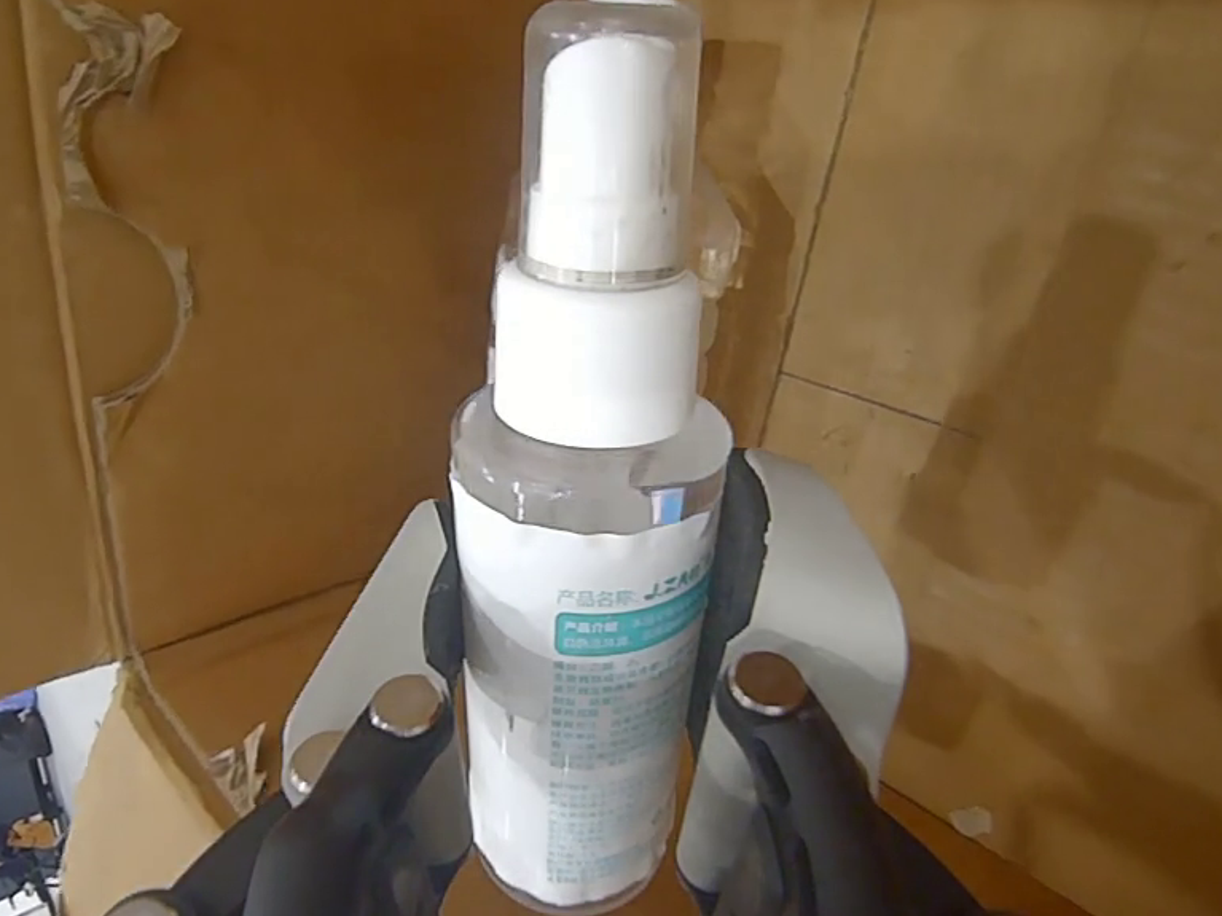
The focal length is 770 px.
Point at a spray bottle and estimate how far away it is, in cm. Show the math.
Location: (591, 453)
Edges: (453, 430), (722, 472)
Size in the image = √((722 − 453)² + (472 − 430)²) = 272 px
True size ≈ 3.6 cm
Depth = focal length × true size ÷ size in the image = 770 × 3.6 ÷ 272 = 10.2 cm
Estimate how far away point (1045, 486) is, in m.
0.18
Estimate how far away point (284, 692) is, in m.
0.23
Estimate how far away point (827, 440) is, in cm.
21.1
